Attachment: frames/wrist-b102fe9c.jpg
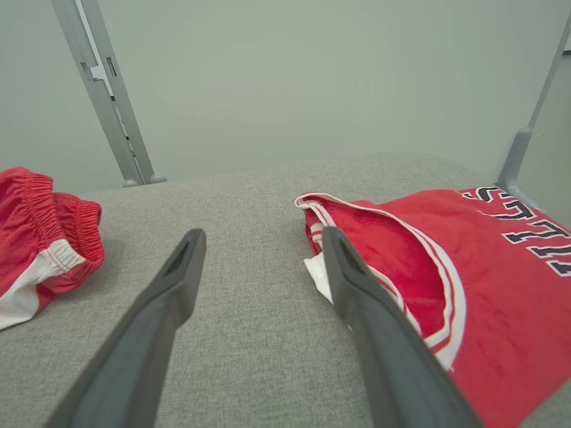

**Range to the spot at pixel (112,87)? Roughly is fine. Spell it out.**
Fifty-seven centimetres

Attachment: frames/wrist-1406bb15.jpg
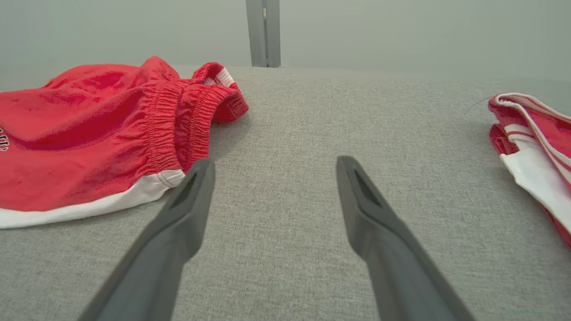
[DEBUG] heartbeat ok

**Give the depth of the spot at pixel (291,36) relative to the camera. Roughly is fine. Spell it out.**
Seventy centimetres

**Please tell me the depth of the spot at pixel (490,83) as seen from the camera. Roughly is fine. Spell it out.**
Forty centimetres

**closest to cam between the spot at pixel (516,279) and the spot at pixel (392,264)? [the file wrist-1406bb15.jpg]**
The spot at pixel (392,264)

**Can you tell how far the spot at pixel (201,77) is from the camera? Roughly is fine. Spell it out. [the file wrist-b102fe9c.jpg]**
Fifty-nine centimetres

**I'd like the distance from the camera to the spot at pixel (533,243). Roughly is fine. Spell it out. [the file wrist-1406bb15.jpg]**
Twenty centimetres

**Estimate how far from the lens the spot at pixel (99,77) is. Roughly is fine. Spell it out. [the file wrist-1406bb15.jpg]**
Thirty-one centimetres

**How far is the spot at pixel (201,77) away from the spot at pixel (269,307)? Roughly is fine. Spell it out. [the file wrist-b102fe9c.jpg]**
Fifty-four centimetres

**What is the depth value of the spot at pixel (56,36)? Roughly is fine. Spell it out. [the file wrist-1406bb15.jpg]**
Seventy-seven centimetres

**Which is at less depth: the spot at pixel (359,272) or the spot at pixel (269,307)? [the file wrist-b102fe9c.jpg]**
The spot at pixel (359,272)

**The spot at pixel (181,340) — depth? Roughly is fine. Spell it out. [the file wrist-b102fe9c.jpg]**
Nineteen centimetres

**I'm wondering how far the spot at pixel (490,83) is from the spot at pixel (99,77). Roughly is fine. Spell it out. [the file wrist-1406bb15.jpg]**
Forty-seven centimetres

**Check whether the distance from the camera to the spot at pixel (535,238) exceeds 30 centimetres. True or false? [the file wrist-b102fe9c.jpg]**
False

